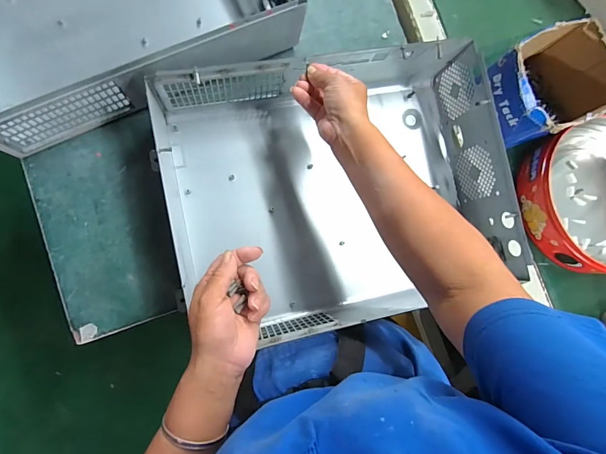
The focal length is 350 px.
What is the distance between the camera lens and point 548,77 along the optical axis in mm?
587

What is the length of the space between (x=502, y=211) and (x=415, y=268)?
0.222 meters

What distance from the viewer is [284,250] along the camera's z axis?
50.6cm

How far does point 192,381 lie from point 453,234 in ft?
0.858

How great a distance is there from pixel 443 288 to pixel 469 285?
22 mm

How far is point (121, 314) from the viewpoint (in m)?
0.468

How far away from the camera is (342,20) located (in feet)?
1.852

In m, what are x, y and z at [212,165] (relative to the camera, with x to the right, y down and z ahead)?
(-0.130, -0.087, 0.500)

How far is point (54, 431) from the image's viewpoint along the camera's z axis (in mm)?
1087

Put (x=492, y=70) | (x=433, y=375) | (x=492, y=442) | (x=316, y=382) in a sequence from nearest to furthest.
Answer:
(x=492, y=442)
(x=316, y=382)
(x=433, y=375)
(x=492, y=70)

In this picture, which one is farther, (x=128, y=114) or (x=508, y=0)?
(x=508, y=0)

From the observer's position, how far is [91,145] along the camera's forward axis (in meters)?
0.488

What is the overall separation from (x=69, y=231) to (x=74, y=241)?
0.59 inches

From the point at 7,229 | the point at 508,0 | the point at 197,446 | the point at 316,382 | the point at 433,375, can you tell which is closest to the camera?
the point at 197,446

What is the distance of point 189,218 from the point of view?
0.491 meters

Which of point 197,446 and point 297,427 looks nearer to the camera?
point 297,427

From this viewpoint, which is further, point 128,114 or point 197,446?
point 128,114

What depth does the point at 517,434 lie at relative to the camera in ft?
0.672

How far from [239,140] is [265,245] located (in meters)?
0.156

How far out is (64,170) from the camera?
47.8 centimetres

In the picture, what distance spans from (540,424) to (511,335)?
5.6 centimetres

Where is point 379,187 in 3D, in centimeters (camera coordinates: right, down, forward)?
(7.5, -3.8, 34.6)

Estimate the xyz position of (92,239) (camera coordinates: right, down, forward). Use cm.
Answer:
(-28.7, 1.7, 47.5)
